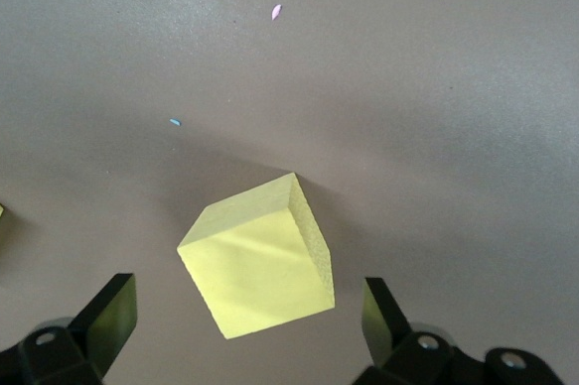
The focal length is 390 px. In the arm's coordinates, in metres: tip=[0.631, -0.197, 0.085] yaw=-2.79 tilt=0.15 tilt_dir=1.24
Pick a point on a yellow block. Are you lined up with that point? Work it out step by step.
Yellow block: at (254, 251)
Spot straight below the gripper: (259, 260)
Error right in the image ≈ -0.002 m
Error up in the image ≈ 0.005 m
Image right, in the arm's axes = (cos(yaw), sin(yaw)) = (cos(-2.79), sin(-2.79)) = (-0.939, -0.344)
Image up, in the arm's axes = (-sin(yaw), cos(yaw)) = (0.344, -0.939)
Move = error right * image right + error up * image up = -0.002 * (-0.939, -0.344) + 0.005 * (0.344, -0.939) = (0.004, -0.004) m
New position = tip + move = (0.631, -0.197) + (0.004, -0.004) = (0.635, -0.201) m
Distance to move = sqrt(0.004^2 + (-0.004)^2) = 0.006 m
Lined up (within 0.02 m)? 0.006 < 0.02, so yes
